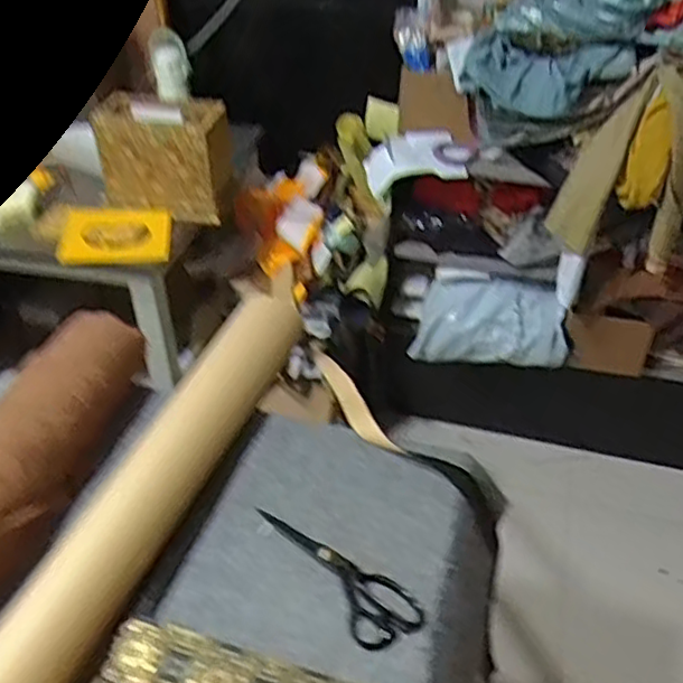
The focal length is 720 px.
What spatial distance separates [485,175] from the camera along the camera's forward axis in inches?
60.12

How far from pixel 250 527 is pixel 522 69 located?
100.6 cm

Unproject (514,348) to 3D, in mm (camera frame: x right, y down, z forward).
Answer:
(402, 17, 1671)

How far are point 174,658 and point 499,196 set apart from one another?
3.806 ft

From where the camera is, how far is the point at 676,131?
1.288m

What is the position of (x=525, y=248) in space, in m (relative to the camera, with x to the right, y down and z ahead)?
(0.411, -0.209, 1.605)

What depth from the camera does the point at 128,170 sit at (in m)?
1.408

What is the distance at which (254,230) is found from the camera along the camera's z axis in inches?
67.70

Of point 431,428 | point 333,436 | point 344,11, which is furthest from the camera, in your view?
point 431,428

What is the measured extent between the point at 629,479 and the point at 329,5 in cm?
134.5

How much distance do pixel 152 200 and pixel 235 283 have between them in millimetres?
274

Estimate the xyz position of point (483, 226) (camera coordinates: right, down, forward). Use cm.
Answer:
(31.7, -25.6, 160.6)

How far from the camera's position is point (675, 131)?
128.7 cm

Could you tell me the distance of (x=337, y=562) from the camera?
83.9cm

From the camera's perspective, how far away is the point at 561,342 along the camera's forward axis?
1641 mm

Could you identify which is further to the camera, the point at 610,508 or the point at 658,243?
the point at 610,508

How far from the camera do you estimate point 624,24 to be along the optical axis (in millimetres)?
1215

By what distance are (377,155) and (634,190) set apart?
1.681 feet

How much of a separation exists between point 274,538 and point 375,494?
14.1 centimetres

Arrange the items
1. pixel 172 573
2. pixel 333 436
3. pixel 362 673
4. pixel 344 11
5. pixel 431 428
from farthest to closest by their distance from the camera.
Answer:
1. pixel 431 428
2. pixel 344 11
3. pixel 333 436
4. pixel 172 573
5. pixel 362 673

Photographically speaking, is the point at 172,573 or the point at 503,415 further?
the point at 503,415

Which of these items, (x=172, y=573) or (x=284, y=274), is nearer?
(x=172, y=573)

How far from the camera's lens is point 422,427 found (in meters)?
1.895
